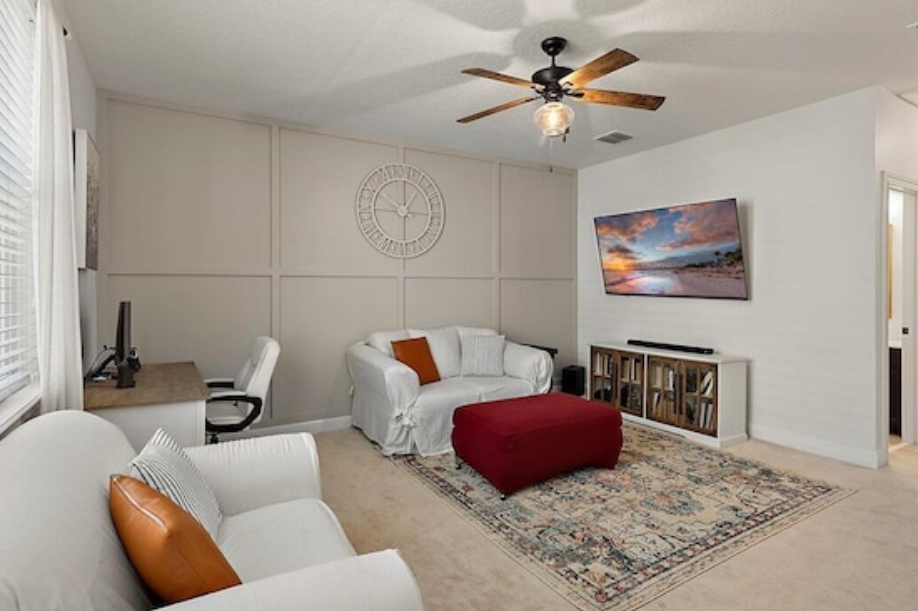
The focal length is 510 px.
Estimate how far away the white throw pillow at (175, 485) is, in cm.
159.5
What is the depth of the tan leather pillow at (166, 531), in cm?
117.5
